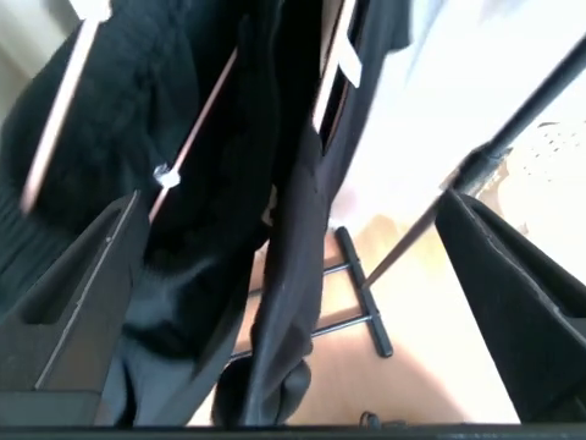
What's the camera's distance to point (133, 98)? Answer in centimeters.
about 22.7 centimeters
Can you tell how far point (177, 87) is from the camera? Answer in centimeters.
about 25.6 centimeters
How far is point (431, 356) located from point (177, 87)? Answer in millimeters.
about 1174 millimeters
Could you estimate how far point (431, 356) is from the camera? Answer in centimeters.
about 120.4 centimeters
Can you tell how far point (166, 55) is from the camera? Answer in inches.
about 9.4 inches
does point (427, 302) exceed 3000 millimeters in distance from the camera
no
